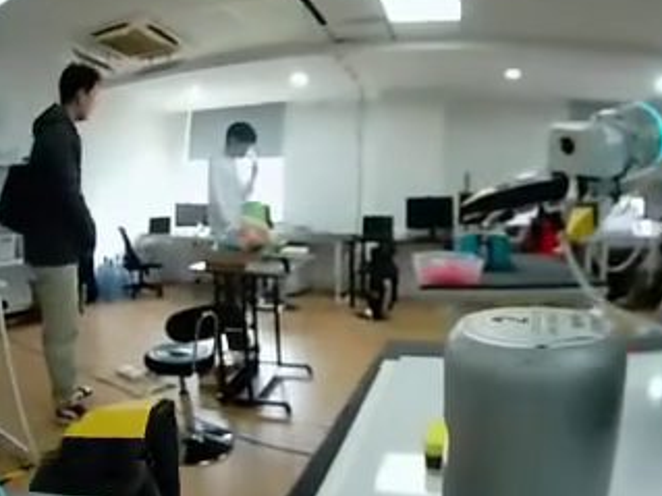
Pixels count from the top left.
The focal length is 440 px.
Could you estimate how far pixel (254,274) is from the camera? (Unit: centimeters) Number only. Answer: 206
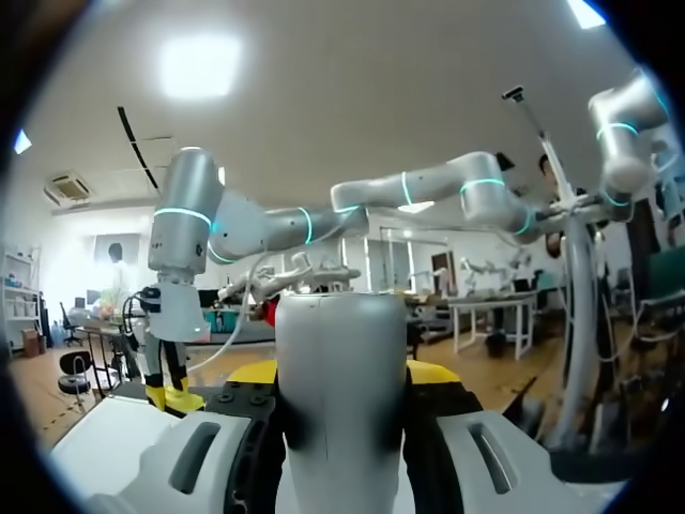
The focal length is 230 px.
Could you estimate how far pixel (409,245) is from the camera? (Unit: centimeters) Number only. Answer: 533
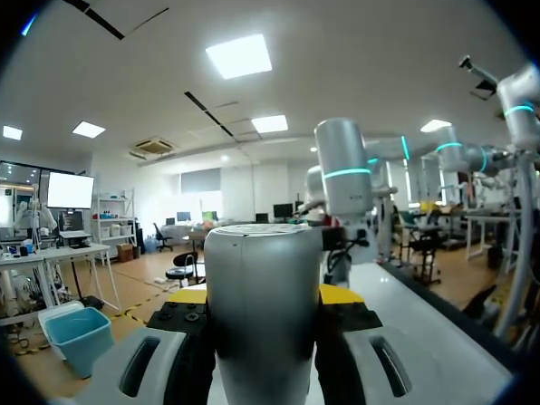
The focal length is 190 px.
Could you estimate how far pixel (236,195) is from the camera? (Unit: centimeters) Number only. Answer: 518
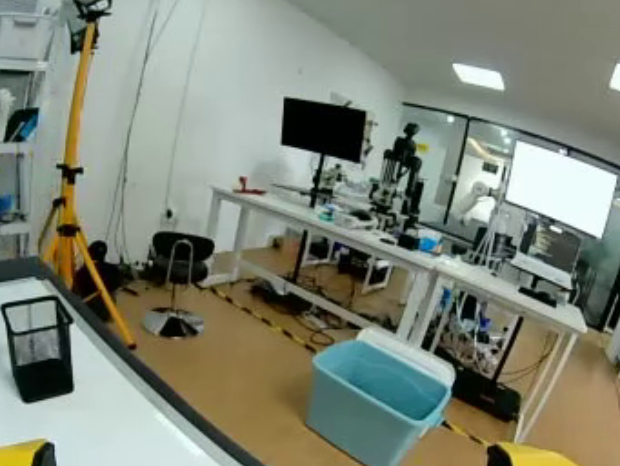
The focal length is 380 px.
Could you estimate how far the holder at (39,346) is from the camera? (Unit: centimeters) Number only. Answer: 33
